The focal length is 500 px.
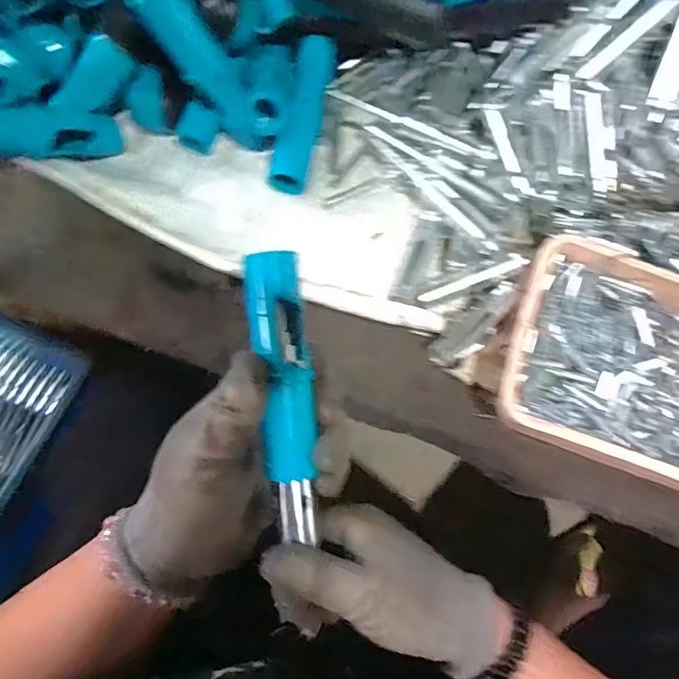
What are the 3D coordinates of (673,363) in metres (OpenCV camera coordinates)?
(0.229, 0.018, 0.345)

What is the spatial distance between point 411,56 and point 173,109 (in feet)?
0.63

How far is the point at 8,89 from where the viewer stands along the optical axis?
33.7cm

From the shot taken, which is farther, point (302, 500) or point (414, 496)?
point (414, 496)

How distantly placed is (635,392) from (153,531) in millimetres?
310

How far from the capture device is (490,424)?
337 millimetres

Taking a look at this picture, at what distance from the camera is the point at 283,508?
0.874 feet

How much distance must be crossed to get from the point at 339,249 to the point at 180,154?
15.1 centimetres

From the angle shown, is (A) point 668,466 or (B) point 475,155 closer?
(A) point 668,466

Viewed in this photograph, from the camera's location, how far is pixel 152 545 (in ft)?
0.81

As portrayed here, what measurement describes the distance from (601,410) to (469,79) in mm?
275

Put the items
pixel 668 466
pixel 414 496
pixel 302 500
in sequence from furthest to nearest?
pixel 414 496 > pixel 668 466 > pixel 302 500

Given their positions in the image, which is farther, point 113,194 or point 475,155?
point 475,155

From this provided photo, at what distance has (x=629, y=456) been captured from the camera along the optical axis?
312 millimetres

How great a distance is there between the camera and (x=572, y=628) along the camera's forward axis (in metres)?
0.51

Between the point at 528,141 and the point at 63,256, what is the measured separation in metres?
0.34

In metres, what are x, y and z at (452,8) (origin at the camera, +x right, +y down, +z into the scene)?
(0.080, -0.234, 0.375)

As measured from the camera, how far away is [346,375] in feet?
1.10

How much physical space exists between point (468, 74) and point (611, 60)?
0.10 metres

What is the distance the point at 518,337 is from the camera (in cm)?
32.1

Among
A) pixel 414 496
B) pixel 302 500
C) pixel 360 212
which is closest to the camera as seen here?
pixel 302 500

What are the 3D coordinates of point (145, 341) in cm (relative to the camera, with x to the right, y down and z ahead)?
(-14.8, 0.4, 38.2)

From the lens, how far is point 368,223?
39.0 cm
